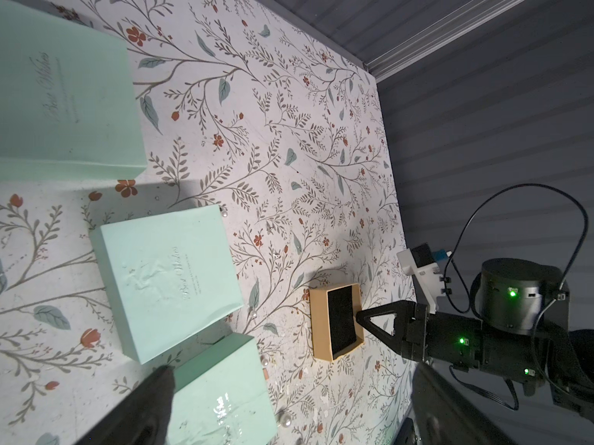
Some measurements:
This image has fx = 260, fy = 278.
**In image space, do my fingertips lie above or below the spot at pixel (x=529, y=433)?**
above

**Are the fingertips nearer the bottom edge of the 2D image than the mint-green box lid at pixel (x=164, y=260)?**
yes

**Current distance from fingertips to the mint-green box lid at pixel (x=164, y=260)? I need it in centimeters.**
14.1

